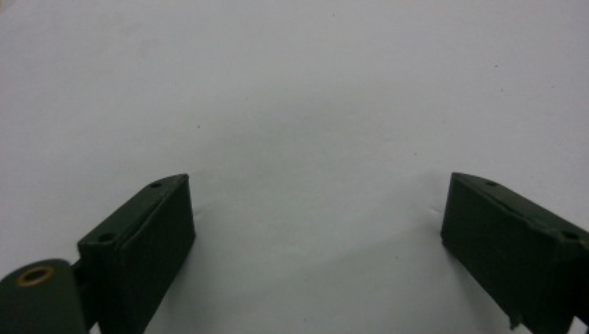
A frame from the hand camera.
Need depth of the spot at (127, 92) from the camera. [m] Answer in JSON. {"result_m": 0.159}
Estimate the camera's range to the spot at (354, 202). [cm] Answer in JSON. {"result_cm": 13.5}
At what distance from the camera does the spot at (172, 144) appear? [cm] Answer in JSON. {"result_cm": 14.7}
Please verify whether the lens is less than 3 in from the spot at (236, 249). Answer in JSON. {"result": false}
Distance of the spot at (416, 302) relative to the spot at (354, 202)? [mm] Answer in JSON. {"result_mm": 46}
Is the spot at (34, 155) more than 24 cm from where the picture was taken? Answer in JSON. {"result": false}
